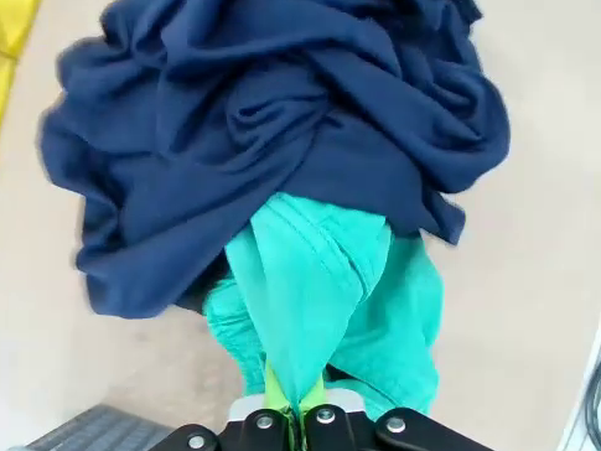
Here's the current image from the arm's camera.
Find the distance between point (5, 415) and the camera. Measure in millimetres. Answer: Looks like 369 millimeters.
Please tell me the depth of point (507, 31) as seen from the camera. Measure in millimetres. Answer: Point (507, 31) sits about 351 millimeters away.
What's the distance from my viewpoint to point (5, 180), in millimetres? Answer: Close to 364 millimeters.
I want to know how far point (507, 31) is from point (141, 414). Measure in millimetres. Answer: They're about 480 millimeters apart.
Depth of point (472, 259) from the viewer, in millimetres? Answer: 354 millimeters, roughly.
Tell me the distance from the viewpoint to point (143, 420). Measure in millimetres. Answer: 359 millimeters or so.
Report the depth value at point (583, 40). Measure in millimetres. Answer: About 349 millimeters.
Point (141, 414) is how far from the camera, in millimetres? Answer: Its depth is about 364 millimeters.
